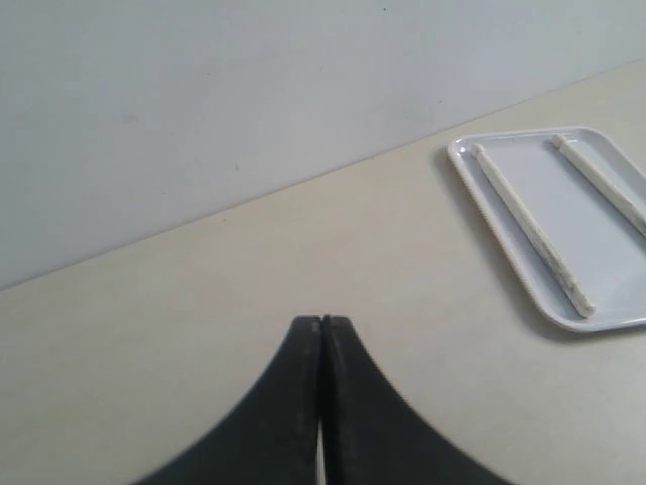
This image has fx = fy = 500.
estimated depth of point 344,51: 445 mm
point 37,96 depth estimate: 332 mm
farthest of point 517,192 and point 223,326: point 517,192
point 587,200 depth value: 511 mm
